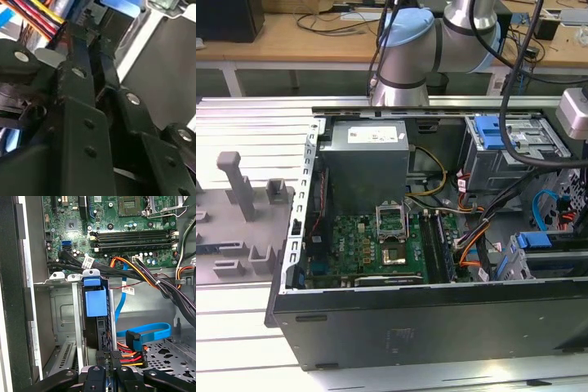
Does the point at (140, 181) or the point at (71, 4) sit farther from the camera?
That would be the point at (71, 4).
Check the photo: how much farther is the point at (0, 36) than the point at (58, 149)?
The gap is 9.4 inches.
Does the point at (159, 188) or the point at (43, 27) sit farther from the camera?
My answer is the point at (43, 27).
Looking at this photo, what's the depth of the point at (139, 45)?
It's roughly 6.7 inches from the lens.
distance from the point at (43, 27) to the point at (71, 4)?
Somewhere around 0.7 inches.
